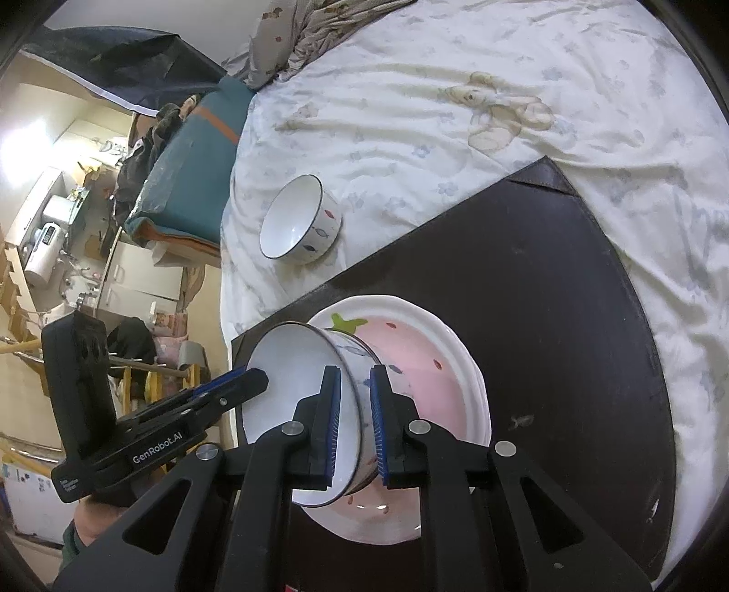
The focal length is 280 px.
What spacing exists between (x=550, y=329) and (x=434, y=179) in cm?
18.3

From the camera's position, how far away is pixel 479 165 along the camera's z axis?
22.8 centimetres

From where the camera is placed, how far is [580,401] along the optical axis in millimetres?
134

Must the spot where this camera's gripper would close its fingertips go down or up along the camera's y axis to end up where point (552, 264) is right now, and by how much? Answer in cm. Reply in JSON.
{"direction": "up", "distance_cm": 6.5}

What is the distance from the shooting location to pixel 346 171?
0.354 m

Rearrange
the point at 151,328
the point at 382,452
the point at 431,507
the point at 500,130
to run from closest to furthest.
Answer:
the point at 431,507
the point at 382,452
the point at 500,130
the point at 151,328

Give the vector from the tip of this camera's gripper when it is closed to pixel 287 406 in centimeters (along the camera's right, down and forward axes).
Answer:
(-4.5, 3.2, 4.5)

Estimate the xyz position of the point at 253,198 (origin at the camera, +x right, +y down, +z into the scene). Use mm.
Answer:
(-192, -202, 493)

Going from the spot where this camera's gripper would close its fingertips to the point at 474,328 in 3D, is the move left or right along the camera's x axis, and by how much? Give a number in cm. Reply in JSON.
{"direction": "right", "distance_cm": 9.2}

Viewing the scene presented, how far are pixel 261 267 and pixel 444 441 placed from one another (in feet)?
1.313

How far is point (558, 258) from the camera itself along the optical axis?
16.7cm

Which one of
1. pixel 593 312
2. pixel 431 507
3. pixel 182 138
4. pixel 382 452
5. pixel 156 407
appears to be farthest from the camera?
pixel 182 138

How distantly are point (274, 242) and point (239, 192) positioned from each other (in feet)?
0.911

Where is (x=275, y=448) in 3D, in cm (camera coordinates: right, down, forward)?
(-2.1, 4.0, 6.8)

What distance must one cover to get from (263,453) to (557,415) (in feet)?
0.606

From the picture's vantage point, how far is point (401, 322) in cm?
20.2

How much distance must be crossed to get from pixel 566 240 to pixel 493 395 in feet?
0.427

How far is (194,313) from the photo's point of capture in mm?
1970

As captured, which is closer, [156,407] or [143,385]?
[156,407]

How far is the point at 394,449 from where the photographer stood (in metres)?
0.070

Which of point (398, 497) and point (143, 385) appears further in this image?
point (143, 385)

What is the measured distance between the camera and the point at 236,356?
0.414 meters

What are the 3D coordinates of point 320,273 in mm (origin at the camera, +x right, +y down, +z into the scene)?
(-39, -35, 334)

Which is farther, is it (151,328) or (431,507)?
(151,328)

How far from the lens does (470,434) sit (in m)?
0.148

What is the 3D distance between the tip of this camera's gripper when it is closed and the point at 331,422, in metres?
0.046

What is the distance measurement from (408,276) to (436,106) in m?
0.227
